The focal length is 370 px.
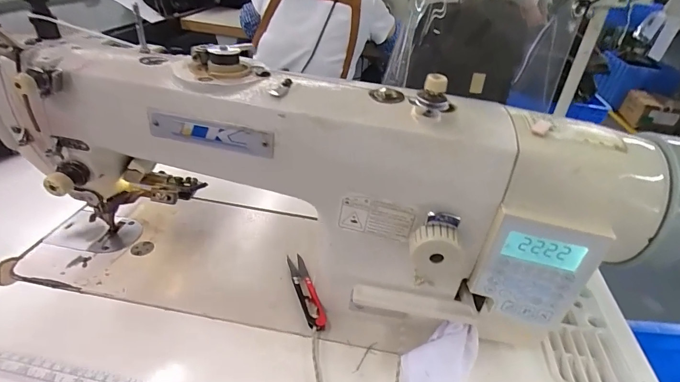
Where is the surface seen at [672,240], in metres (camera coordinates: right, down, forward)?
(0.247, 0.037, 0.265)

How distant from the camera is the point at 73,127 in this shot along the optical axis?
326mm

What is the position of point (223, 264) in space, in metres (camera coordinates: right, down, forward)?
(-0.137, 0.087, 0.438)

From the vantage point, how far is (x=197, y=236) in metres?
0.466

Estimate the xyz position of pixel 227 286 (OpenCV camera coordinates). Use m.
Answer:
(-0.124, 0.106, 0.410)

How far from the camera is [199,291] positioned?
1.312 feet

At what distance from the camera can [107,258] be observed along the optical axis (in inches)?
16.70

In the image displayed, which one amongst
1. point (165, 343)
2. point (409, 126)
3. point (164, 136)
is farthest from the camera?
point (165, 343)

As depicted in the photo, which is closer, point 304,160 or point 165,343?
point 304,160

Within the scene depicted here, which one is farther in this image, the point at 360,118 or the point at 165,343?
the point at 165,343

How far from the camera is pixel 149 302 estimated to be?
1.252ft

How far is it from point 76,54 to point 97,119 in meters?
0.057

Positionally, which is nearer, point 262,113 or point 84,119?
point 262,113

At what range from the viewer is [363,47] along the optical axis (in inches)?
48.75

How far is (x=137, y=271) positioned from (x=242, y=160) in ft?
0.706

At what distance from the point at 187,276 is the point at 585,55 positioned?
581 millimetres

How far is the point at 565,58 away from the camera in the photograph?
51.1 centimetres

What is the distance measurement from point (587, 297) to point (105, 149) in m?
0.531

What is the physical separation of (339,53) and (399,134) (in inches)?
40.56

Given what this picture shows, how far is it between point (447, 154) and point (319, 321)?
0.683 ft

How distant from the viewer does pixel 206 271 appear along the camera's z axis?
426 mm

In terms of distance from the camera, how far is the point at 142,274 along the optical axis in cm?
41.1

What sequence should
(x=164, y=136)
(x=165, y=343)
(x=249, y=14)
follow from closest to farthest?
(x=164, y=136) < (x=165, y=343) < (x=249, y=14)
